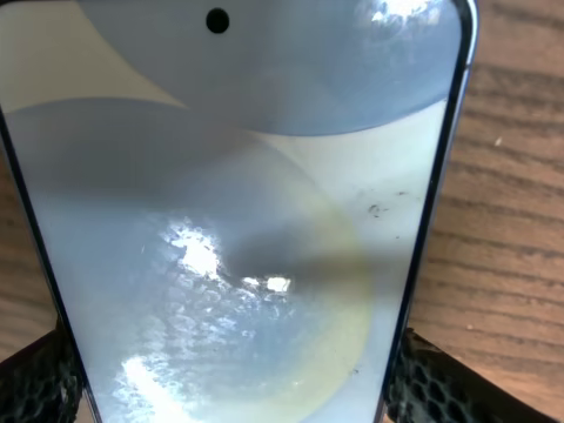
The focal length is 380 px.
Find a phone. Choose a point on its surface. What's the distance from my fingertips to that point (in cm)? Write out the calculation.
Where the fingertips would meet: at (236, 347), depth: about 9.5 cm
Phone: at (225, 128), depth: about 6.5 cm
Ahead = object depth - fingertip depth = 6.5 - 9.5 = -3.0 cm
Right of the fingertips: about -0.2 cm
Down from the fingertips: about -4.8 cm
Total distance = sqrt(ahead^2 + right^2 + down^2) = sqrt((-3.0)^2 + (-0.2)^2 + (-4.8)^2) = 5.7 cm
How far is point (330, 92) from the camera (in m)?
0.063
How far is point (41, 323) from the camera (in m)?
0.094
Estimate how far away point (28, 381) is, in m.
0.071
